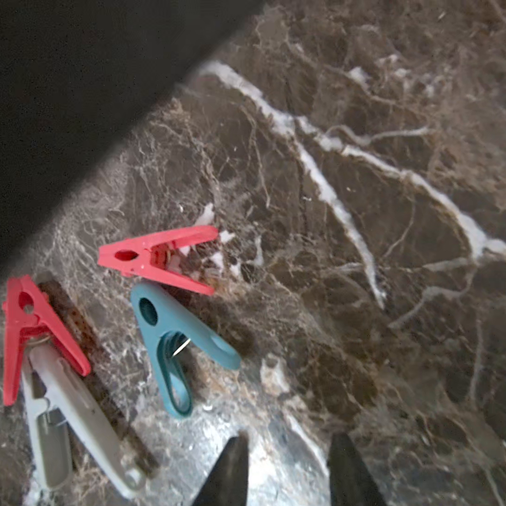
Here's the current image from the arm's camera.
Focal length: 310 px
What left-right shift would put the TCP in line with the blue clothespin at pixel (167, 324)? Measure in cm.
Left: 5.1 cm.
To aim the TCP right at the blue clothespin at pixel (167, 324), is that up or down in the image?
Up.
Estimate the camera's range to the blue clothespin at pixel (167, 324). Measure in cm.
13.1 cm.
